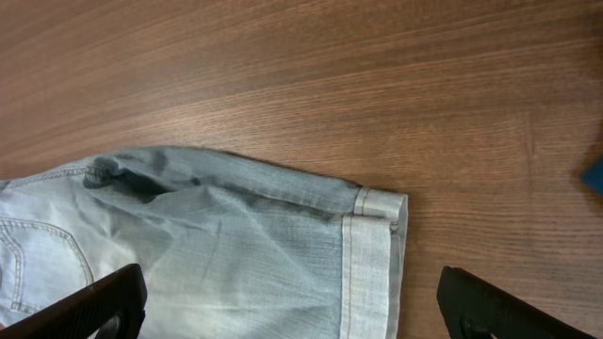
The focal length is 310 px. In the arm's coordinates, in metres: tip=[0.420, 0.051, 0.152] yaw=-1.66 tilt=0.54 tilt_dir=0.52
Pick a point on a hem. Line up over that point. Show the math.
Hem: pixel (371, 254)
Spot straight below the gripper: (358, 218)
Error right in the image ~ 0.009 m
Error up in the image ~ -0.025 m
Image right, in the arm's axes = (cos(yaw), sin(yaw)) = (cos(-1.66), sin(-1.66)) = (-0.089, -0.996)
Image up, in the arm's axes = (-sin(yaw), cos(yaw)) = (0.996, -0.089)
Move = error right * image right + error up * image up = 0.009 * (-0.089, -0.996) + (-0.025) * (0.996, -0.089) = (-0.026, -0.007) m
New position = tip + move = (0.420, 0.051) + (-0.026, -0.007) = (0.394, 0.044) m
Length of the move = sqrt((-0.026)**2 + (-0.007)**2) = 0.027 m
Lined up before the move (within 0.02 m)? 0.027 >= 0.02, so no
